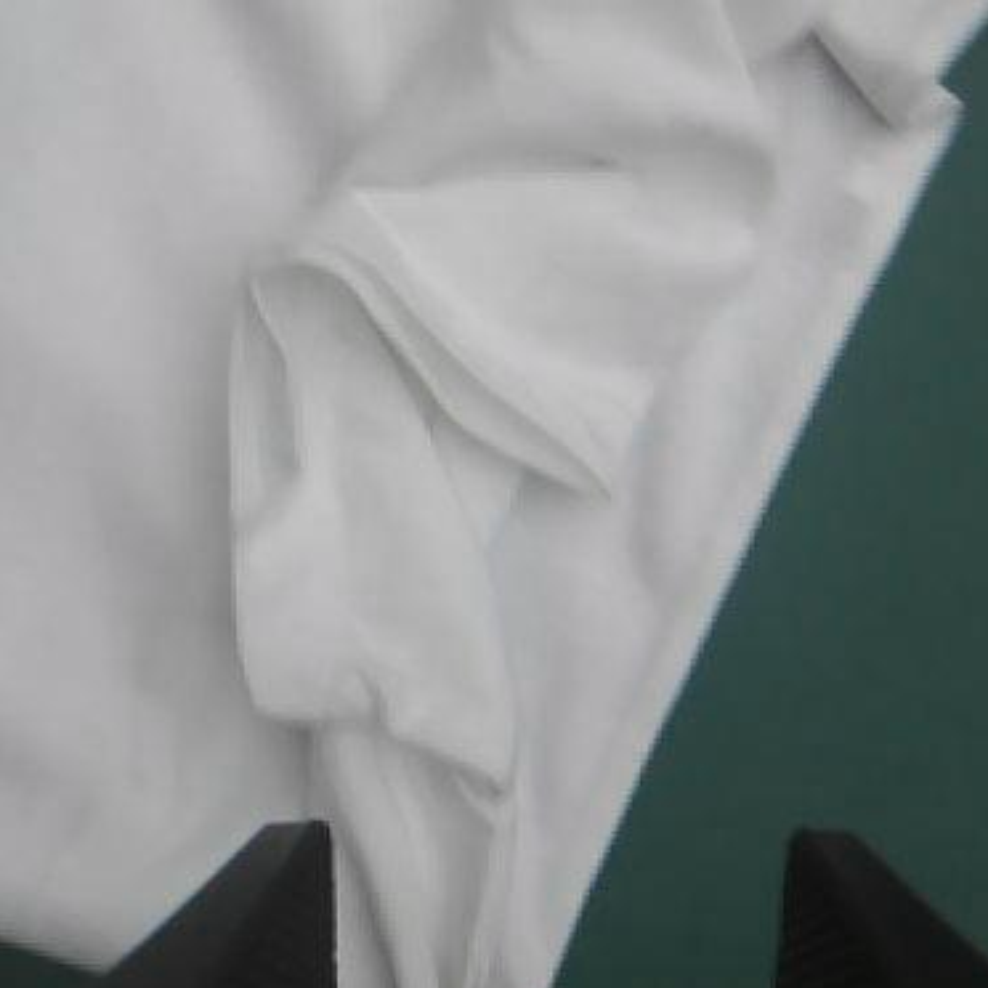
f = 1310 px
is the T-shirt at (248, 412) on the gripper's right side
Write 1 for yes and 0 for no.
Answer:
0
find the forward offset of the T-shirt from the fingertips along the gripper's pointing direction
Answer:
168 millimetres
